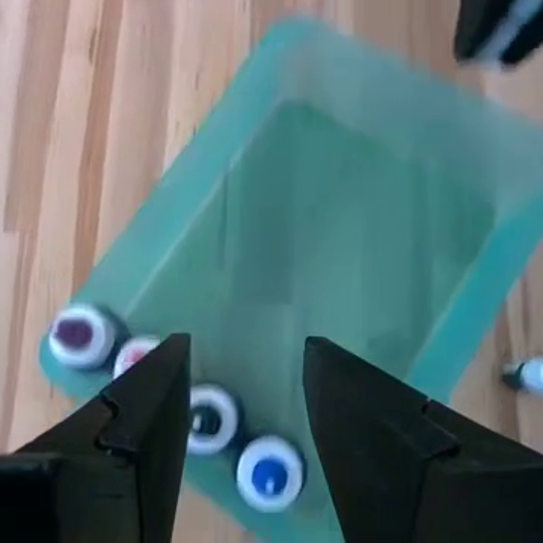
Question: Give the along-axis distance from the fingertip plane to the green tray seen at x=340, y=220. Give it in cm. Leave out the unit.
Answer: 22.4

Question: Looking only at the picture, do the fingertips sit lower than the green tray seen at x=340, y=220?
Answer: yes

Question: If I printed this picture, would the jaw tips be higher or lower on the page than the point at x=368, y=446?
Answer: higher

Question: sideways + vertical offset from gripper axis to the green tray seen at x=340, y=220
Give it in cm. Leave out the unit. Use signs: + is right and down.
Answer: (7.5, 2.1)

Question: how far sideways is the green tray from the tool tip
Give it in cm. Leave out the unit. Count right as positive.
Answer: 7.5

